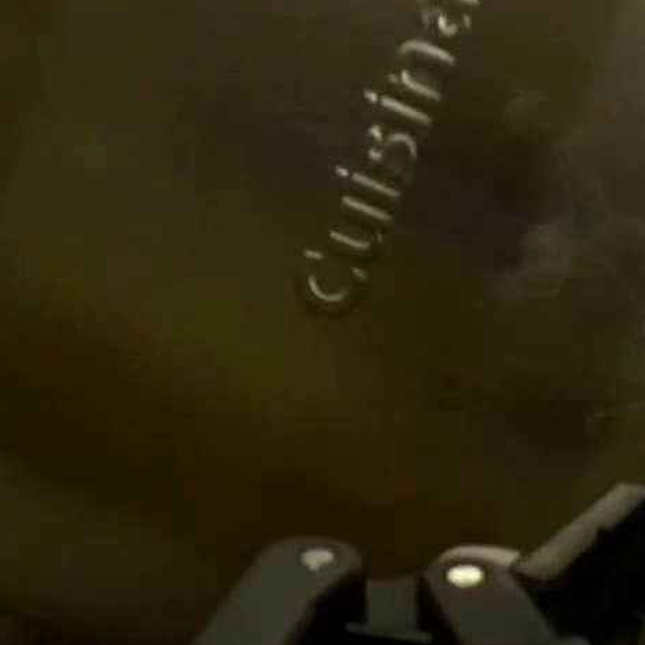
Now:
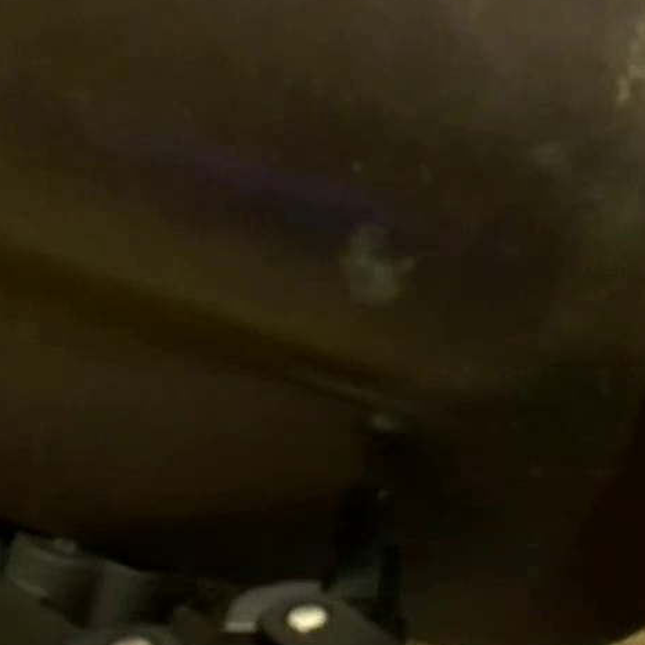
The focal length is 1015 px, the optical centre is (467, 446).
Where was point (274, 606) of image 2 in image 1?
on the gripper
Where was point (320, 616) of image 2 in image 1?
on the gripper
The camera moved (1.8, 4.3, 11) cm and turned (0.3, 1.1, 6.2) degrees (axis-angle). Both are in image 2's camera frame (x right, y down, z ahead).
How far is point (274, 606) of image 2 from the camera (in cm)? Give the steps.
Match in image 1: it moves with the camera, so can't triangulate
Depth by eye ≈ 11.7 cm
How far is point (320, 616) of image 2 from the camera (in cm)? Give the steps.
Match in image 1: it moves with the camera, so can't triangulate
Depth by eye ≈ 11.7 cm
